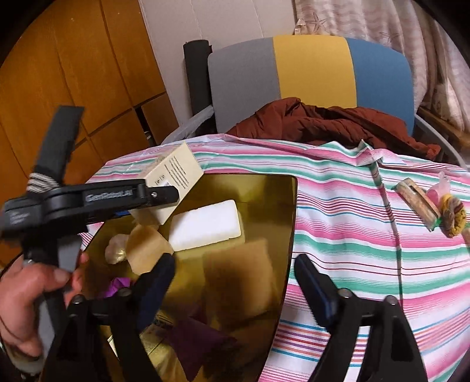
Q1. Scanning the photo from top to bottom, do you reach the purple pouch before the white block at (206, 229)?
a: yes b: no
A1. b

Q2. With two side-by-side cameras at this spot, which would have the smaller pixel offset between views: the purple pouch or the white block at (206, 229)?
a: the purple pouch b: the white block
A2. b

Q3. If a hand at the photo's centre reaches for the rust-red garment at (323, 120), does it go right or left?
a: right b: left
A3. a

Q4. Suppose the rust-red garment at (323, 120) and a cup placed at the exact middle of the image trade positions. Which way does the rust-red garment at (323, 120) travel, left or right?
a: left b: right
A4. a

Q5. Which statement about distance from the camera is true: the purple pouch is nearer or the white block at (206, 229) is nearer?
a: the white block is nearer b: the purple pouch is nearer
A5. b

